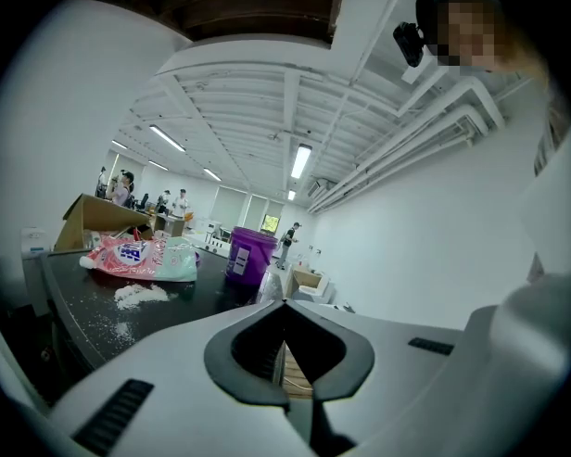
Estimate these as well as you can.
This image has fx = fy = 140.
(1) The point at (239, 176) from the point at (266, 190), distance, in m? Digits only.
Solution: 0.94
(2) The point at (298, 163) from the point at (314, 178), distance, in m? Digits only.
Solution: 1.28
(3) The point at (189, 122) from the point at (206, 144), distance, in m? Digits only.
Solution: 0.86
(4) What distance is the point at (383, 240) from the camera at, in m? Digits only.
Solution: 1.65
